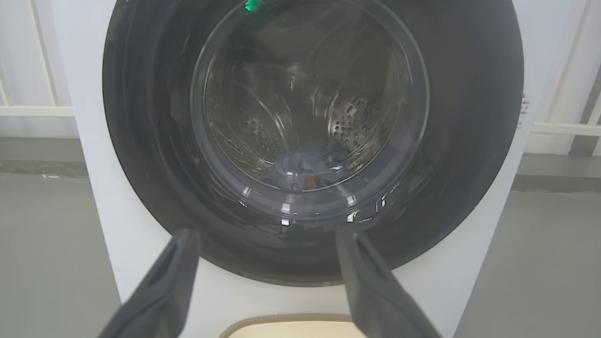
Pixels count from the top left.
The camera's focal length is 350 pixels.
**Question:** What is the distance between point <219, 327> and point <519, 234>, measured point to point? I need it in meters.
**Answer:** approx. 0.890 meters

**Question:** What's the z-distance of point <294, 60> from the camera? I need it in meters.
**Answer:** approx. 0.436 meters

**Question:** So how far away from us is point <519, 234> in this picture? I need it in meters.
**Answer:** approx. 1.010 meters

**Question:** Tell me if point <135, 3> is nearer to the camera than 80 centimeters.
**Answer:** yes

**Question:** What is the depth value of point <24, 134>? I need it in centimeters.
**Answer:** approx. 114.1 centimeters

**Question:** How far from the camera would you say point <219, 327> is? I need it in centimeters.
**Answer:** approx. 55.2 centimeters

